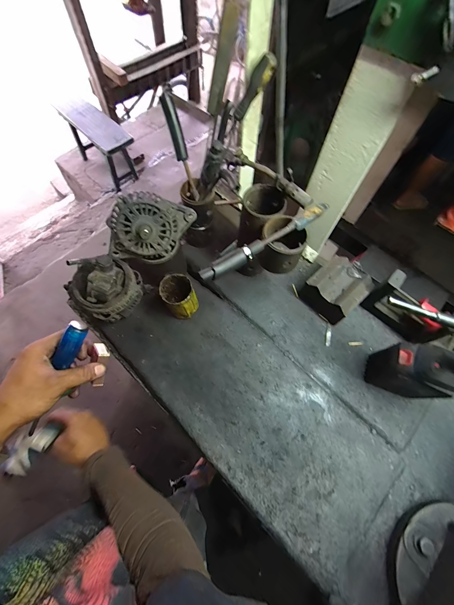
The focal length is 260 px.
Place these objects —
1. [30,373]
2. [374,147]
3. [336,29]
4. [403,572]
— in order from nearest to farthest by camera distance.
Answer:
[30,373] < [403,572] < [374,147] < [336,29]

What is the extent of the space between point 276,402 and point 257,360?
101mm

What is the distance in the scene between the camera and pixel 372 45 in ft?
1.56

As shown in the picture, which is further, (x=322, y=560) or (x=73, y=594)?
(x=322, y=560)

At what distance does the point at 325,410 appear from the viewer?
1.937 feet

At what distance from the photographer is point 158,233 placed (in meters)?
0.55

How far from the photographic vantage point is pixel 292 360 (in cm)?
63.2

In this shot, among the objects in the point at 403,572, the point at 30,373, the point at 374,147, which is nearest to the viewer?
the point at 30,373

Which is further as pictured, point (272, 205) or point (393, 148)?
point (393, 148)

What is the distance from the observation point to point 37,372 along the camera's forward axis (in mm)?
325

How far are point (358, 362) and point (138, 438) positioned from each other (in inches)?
45.53

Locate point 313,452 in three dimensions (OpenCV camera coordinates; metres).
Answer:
(0.182, 0.316, 0.552)

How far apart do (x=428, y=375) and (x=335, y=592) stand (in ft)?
1.34

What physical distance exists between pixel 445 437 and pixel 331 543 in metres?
0.34

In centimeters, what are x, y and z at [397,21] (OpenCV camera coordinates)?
(27.8, -46.0, 42.9)

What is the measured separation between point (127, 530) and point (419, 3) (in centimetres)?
88.2

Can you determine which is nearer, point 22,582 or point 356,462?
point 22,582

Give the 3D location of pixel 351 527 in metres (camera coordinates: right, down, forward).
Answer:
(0.237, 0.429, 0.499)

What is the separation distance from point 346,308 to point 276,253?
23.1cm

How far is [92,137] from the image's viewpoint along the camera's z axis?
6.417ft

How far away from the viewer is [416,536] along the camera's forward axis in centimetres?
46.2

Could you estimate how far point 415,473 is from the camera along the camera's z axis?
544mm

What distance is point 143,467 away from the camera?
49.53 inches
